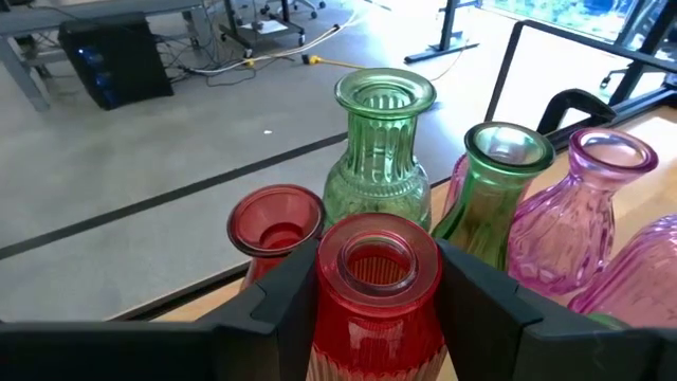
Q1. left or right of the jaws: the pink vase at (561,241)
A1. Right.

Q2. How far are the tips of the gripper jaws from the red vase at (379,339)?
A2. Approx. 2.9 cm.

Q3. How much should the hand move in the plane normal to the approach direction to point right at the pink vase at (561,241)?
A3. Right: 11.4 cm, down: 3.6 cm.

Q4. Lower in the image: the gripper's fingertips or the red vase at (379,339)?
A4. The red vase at (379,339).

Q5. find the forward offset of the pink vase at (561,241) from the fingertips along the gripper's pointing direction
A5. Approx. 7.6 cm.

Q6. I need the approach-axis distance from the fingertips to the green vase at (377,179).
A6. Approx. 7.8 cm.

